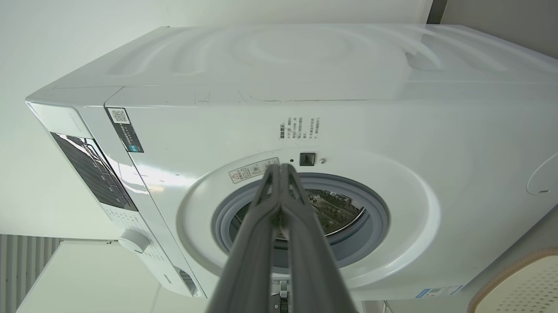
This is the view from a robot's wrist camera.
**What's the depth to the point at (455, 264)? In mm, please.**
The point at (455, 264) sits about 506 millimetres away.

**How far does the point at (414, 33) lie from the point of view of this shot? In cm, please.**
That's 56.3 centimetres.

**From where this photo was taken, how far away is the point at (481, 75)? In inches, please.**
About 12.5 inches.

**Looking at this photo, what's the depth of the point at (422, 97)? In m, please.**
The point at (422, 97) sits about 0.259 metres away.

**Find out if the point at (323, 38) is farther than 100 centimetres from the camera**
no

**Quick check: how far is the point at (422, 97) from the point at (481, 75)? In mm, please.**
About 146 millimetres.

